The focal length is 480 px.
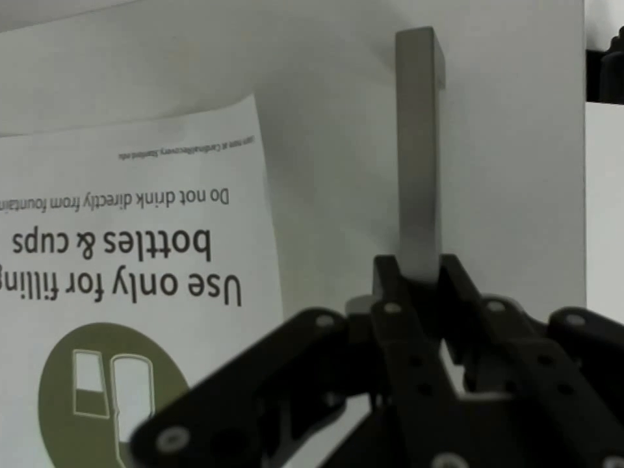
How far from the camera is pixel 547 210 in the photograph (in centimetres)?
17.4

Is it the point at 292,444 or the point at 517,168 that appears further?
the point at 517,168

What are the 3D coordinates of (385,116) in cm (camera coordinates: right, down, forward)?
(3.0, -4.8, 19.4)

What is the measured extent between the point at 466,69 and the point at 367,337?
0.12 meters

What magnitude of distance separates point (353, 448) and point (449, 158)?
0.13 meters

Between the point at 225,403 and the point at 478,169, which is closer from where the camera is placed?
the point at 225,403

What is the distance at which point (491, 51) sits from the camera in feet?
0.58

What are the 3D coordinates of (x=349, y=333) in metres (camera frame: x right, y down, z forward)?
(0.010, 0.026, 0.123)

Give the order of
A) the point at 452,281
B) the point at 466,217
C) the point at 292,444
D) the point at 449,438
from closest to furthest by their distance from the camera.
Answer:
the point at 449,438 < the point at 292,444 < the point at 452,281 < the point at 466,217

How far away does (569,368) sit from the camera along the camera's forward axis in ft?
0.30

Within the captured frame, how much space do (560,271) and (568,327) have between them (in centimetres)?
6.5

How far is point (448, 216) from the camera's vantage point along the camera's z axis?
0.611 ft

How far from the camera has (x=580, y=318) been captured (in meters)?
0.12

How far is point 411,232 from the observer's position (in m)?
0.15

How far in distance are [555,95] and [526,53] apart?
0.02 metres

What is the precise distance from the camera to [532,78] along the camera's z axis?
173 millimetres

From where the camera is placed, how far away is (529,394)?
0.293ft

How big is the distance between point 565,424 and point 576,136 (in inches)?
4.96

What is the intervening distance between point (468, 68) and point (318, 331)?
0.406 ft

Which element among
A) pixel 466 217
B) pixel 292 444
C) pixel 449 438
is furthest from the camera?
pixel 466 217

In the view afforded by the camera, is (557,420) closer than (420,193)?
Yes

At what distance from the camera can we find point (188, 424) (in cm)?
8.7

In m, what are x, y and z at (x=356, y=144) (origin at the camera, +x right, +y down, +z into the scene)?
(0.019, -0.038, 0.200)
